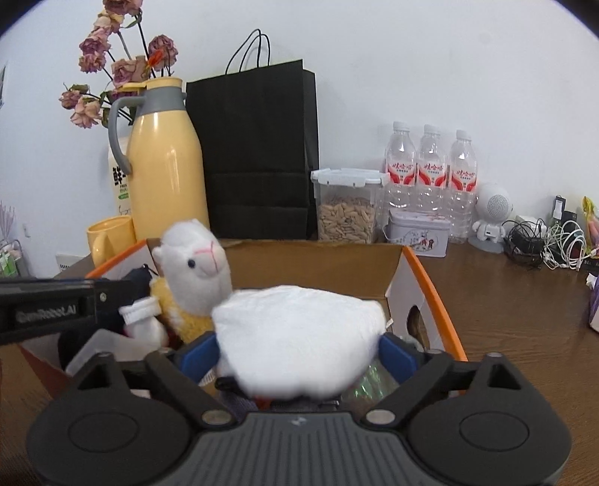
The image puts the spot at pixel 237,251 at a depth of 31.7 cm.
The distance from the camera to the spot at pixel 410,335 is 21.9 cm.
A string stretched from the spot at pixel 410,335 to the spot at pixel 449,146 would measure 42.4 cm.
The distance between the lens and the spot at pixel 378,217 is 45.7 cm.
Measured in 3D, the distance from the spot at pixel 237,251 to the spot at pixel 184,86 is 50.0 cm.
